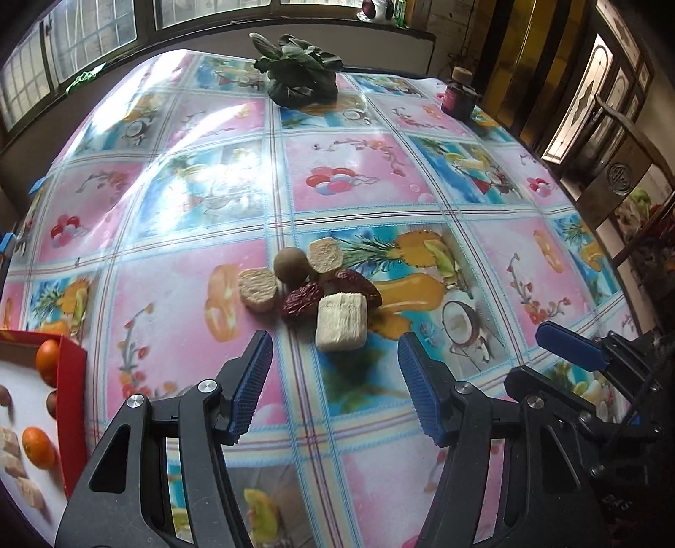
**Question:** Along the viewing direction, how far away is the point at (336,132)?
**Answer:** about 27.0 cm

**Question:** Along the viewing direction, how far away is the point at (345,486)?
**Answer:** about 10.3 cm

**Question:** Along the viewing direction, how far away is the point at (265,123)?
**Answer:** about 27.5 cm

**Question:** Along the viewing direction, how far away is the point at (218,228)?
**Answer:** about 18.2 cm

**Question:** Along the viewing direction, how far away is the point at (459,306)?
**Answer:** about 16.6 cm

**Question:** Along the viewing direction, how far away is the point at (210,368)?
**Answer:** about 13.1 cm

**Question:** Estimate how far from the lens the point at (307,174) is.
**Answer:** about 22.0 cm

**Question:** How much is the distance from the point at (459,306) to the point at (218,228)?
**Answer:** about 18.6 cm

